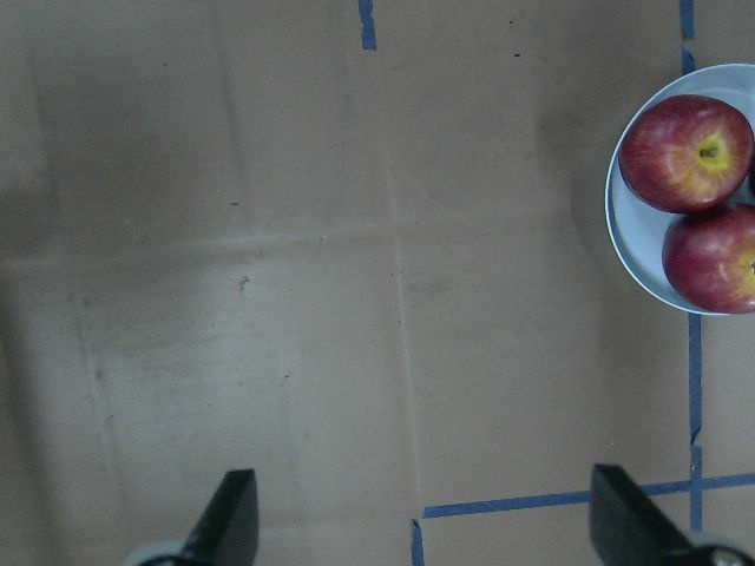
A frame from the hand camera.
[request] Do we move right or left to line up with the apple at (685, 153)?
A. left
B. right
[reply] B. right
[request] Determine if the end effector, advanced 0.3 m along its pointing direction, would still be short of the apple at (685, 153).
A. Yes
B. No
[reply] B. No
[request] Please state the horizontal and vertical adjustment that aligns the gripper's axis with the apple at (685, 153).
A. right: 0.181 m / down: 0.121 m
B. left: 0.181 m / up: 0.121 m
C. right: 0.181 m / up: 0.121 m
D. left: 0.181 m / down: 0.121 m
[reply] C. right: 0.181 m / up: 0.121 m
